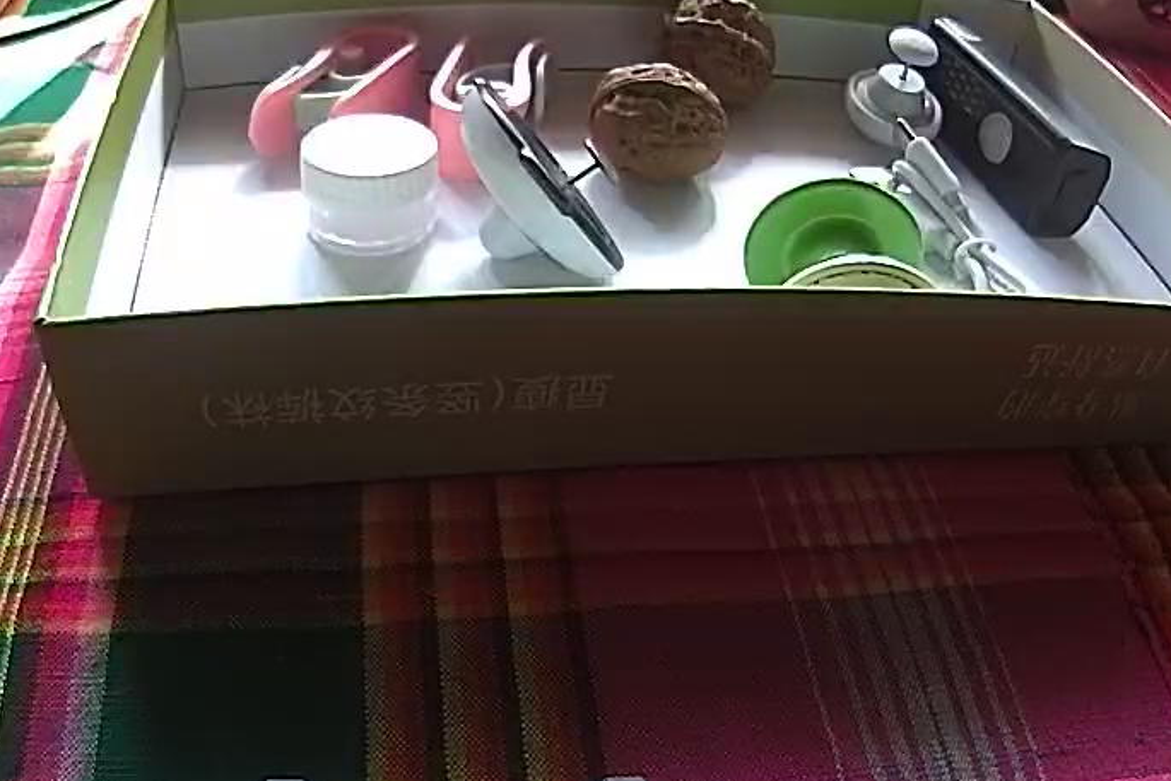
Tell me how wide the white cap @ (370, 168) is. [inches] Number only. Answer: 1.0
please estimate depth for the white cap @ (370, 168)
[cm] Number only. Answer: 18.8
